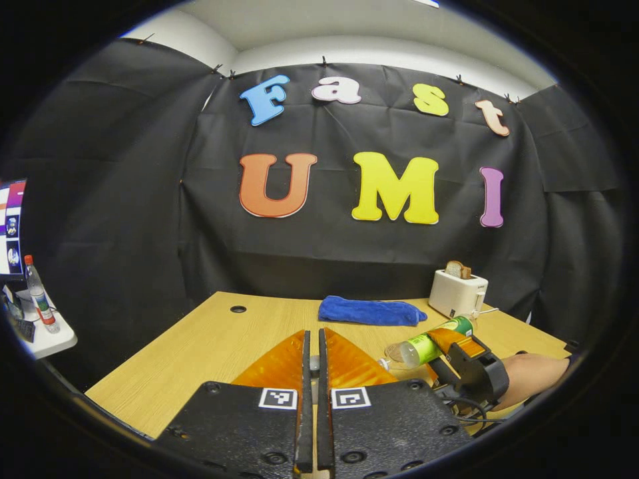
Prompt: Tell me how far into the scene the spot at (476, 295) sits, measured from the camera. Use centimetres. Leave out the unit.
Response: 48.1

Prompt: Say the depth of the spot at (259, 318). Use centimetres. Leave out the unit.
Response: 55.9

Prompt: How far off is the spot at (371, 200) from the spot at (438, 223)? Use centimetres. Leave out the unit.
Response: 27.0

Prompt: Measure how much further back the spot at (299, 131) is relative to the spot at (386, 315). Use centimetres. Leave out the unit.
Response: 19.8

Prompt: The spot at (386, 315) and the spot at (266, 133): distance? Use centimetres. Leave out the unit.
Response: 89.4

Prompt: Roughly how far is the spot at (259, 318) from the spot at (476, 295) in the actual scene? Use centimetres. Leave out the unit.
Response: 64.5

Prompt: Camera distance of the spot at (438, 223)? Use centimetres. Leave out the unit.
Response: 69.2

